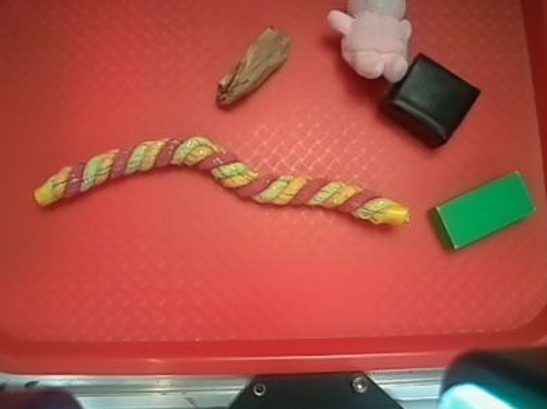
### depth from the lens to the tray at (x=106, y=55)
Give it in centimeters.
30.7 cm

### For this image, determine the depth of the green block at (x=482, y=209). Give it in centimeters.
29.0 cm

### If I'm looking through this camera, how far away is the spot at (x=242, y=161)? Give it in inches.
11.7 in

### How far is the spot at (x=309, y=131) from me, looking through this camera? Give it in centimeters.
30.3 cm

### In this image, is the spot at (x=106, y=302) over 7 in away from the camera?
yes

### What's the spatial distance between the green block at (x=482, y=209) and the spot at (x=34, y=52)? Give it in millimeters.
319 mm

